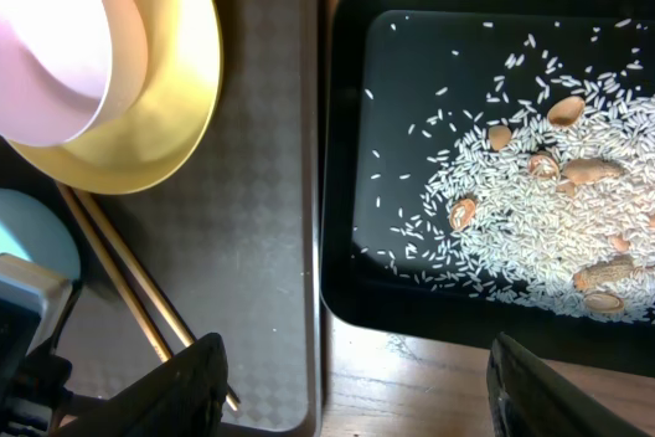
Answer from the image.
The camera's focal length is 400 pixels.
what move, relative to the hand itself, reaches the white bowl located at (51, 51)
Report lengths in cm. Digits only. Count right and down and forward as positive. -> [-19.9, -6.4, +21.1]
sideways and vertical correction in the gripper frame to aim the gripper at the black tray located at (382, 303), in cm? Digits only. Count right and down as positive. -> [+1.9, +8.5]
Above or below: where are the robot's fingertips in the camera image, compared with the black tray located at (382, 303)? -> below
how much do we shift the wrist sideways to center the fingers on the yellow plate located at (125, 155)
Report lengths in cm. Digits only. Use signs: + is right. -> -15.7
